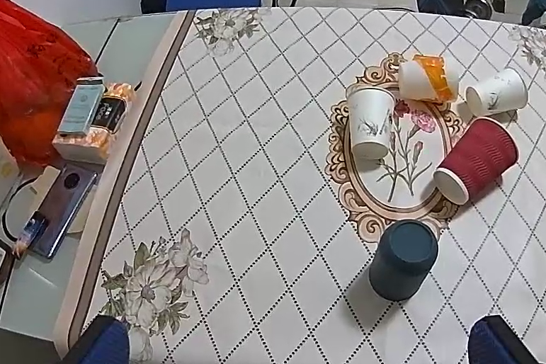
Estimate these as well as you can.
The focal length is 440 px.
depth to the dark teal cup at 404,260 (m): 0.434
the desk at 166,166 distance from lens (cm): 63.2
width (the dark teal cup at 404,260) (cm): 6.3
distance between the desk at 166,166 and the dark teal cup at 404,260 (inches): 14.9
